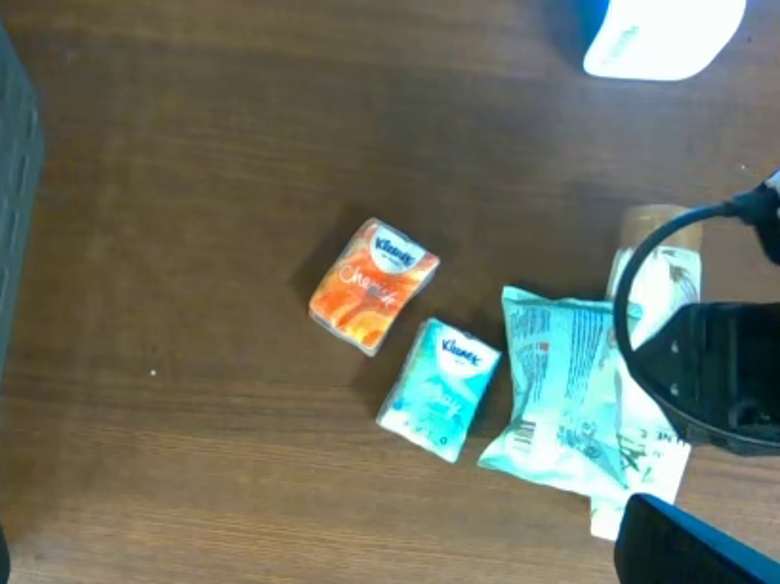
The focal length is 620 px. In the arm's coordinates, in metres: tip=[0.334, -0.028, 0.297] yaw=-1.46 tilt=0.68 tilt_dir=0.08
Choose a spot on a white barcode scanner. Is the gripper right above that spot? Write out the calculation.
White barcode scanner: at (672, 18)
Going straight down, the gripper lands at: (301, 474)
Gap right in the picture ~ 0.239 m
Gap up in the picture ~ 0.293 m
Picture right, in the arm's axes = (cos(yaw), sin(yaw)) = (cos(-1.46), sin(-1.46)) = (0.111, -0.994)
Picture up, in the arm's axes = (-sin(yaw), cos(yaw)) = (0.994, 0.111)
Move = gap right * picture right + gap up * picture up = 0.239 * (0.111, -0.994) + 0.293 * (0.994, 0.111) = (0.318, -0.205) m
Target = tip + move = (0.334, -0.028) + (0.318, -0.205) = (0.652, -0.233) m
Distance to move = sqrt(0.318**2 + (-0.205)**2) = 0.378 m
Lined up (within 0.02 m)? 0.378 >= 0.02, so no
